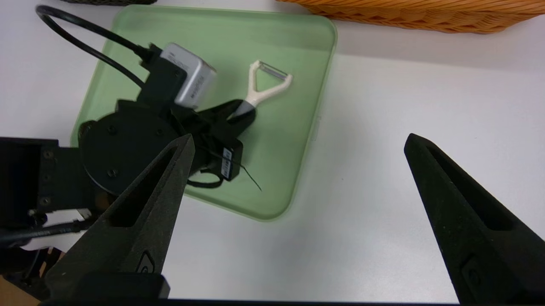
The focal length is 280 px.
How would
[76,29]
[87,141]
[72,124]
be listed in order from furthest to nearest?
[76,29], [72,124], [87,141]

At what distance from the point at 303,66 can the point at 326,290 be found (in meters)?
0.269

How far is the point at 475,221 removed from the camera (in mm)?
71

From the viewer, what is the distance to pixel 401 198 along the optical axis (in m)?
0.294

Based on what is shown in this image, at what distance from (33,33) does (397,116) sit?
26.96 inches

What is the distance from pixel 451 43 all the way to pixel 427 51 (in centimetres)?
2.6

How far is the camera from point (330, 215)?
31.2 cm

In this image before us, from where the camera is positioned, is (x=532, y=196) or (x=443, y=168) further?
(x=532, y=196)

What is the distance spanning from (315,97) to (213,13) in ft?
0.696

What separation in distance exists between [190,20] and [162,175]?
1.338 ft

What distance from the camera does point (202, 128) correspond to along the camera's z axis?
0.271 meters

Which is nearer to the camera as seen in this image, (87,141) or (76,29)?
(87,141)

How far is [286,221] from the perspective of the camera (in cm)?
32.5

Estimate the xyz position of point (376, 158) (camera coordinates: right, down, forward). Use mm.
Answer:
(114, 4, 309)

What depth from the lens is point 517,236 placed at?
67 mm

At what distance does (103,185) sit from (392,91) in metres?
0.299

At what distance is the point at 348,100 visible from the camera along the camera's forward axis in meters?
0.332

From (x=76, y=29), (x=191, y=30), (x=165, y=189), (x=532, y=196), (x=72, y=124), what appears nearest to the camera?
(x=165, y=189)

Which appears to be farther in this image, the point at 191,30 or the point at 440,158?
the point at 191,30

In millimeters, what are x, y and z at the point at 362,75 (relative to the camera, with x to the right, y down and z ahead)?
(106, -97, 333)

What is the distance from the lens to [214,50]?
40.1cm

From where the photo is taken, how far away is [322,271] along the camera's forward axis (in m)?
0.303

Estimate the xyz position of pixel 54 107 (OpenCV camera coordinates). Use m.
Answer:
(-0.388, -0.083, 0.482)
